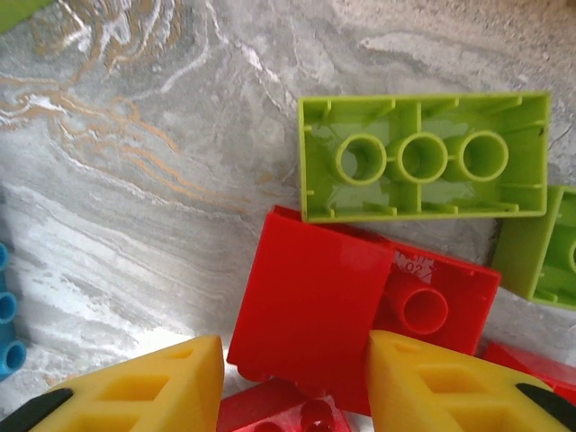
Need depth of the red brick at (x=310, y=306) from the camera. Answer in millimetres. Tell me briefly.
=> Its depth is about 84 mm.
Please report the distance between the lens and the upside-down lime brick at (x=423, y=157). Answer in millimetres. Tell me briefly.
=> It's about 102 mm away.
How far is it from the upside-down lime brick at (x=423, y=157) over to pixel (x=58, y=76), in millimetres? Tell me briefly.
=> Close to 113 mm.
